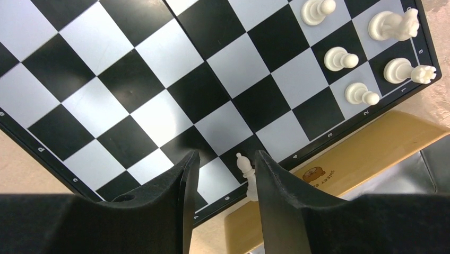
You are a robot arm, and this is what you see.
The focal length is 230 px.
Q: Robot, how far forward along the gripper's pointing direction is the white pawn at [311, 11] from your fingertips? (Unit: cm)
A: 7 centimetres from the fingertips.
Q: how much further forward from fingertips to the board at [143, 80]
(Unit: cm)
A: 4 centimetres from the fingertips.
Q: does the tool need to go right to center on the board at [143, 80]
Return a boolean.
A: False
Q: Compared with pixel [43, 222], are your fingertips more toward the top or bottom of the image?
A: The fingertips are nearer the top of the image than pixel [43, 222].
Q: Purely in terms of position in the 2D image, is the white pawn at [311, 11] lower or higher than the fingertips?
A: In the 2D image, the white pawn at [311, 11] appears higher than the fingertips.
